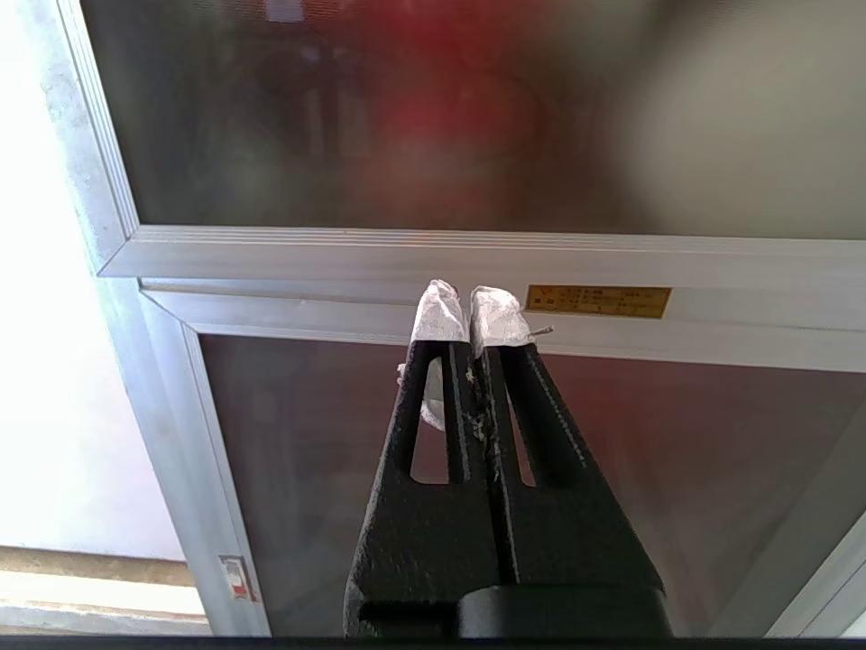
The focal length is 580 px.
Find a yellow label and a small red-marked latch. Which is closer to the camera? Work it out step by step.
Yellow label: pixel (609, 301), depth: about 35.9 cm
Small red-marked latch: pixel (232, 562), depth: about 58.7 cm
Compare the depths: 35.9 < 58.7
Answer: yellow label
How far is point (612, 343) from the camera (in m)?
0.373
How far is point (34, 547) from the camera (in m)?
1.013
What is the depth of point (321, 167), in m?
0.349
